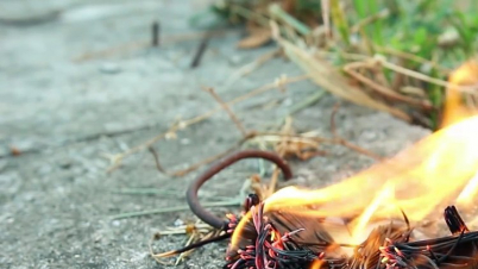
point (307, 145) distance from lens: 24.5 inches
the black wire distance from lens: 21.8 inches
point (60, 242) distance from lens: 20.7 inches
point (426, 260) distance from lens: 17.5 inches
point (365, 206) distance from lens: 19.4 inches
measured distance point (426, 260) to the black wire at (220, 168): 5.7 inches
spatial distance point (365, 206) to point (307, 145): 5.4 inches
